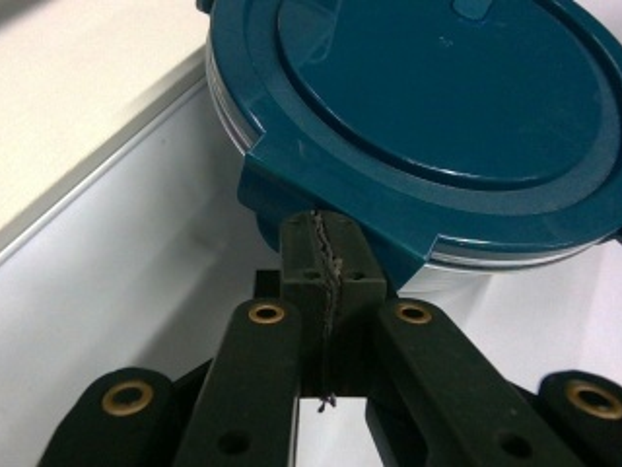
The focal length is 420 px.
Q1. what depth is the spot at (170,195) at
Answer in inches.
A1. 6.7 in

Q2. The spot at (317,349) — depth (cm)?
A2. 7.7 cm

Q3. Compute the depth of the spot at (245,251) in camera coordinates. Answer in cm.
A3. 16.4 cm

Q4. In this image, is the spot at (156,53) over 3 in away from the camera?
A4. Yes

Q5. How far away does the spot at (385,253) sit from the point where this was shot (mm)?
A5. 92 mm

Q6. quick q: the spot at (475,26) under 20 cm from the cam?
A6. Yes

